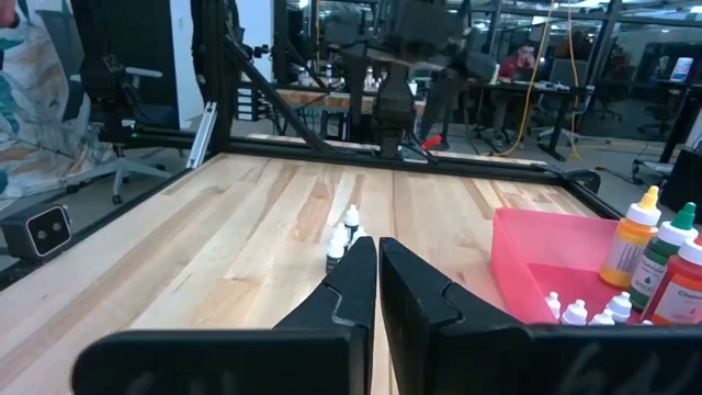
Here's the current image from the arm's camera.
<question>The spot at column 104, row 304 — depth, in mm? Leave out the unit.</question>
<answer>325</answer>
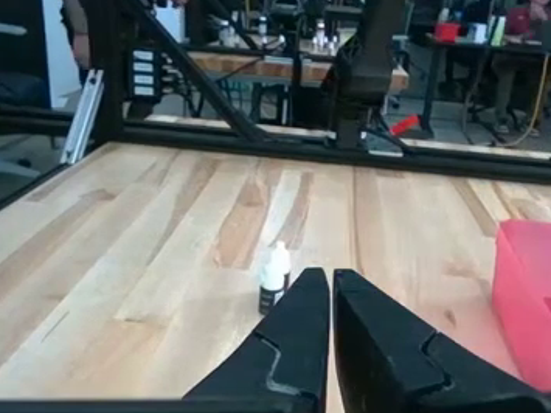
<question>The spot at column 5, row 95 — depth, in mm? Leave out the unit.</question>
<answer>913</answer>
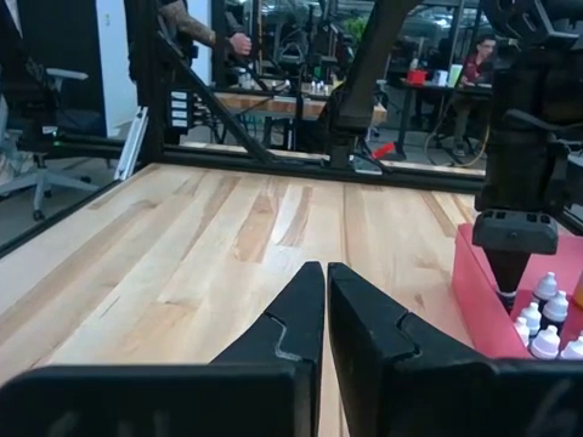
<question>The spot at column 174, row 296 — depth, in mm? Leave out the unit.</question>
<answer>384</answer>
